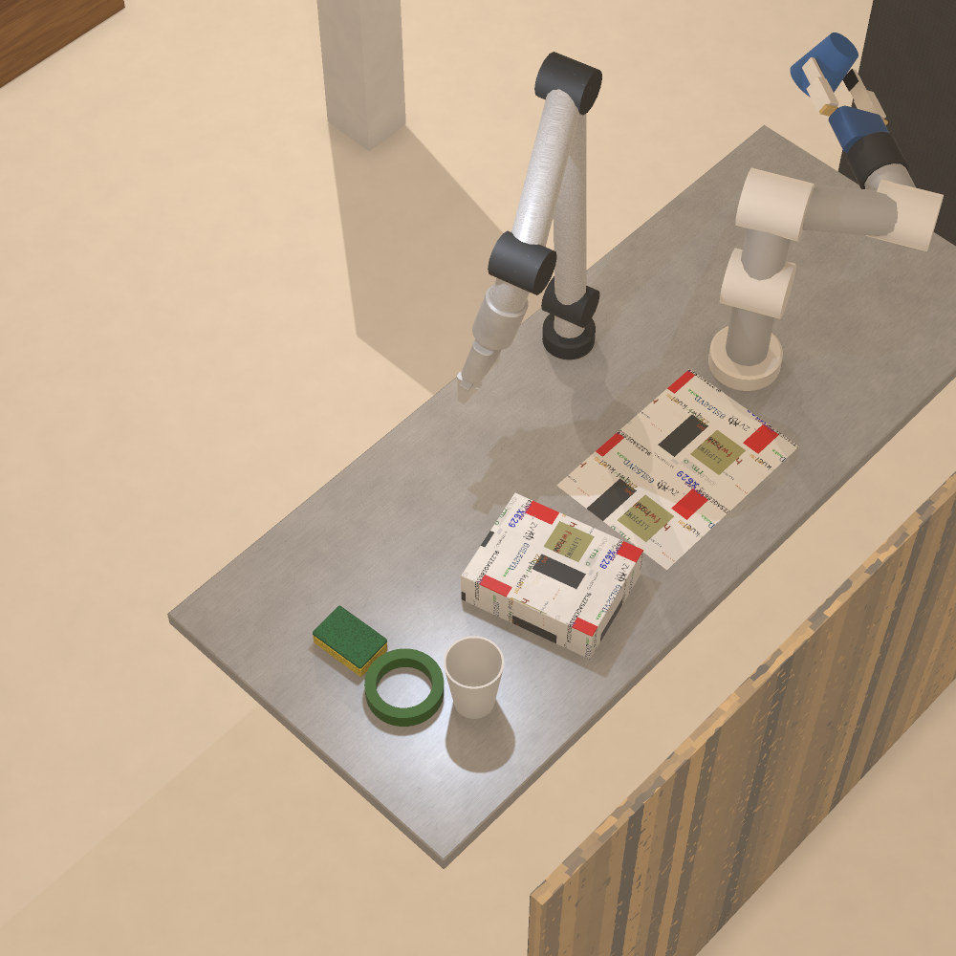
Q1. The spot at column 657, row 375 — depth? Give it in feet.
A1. 9.9 feet

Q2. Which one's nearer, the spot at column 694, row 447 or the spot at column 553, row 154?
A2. the spot at column 553, row 154

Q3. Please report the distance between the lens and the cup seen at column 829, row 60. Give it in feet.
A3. 9.7 feet

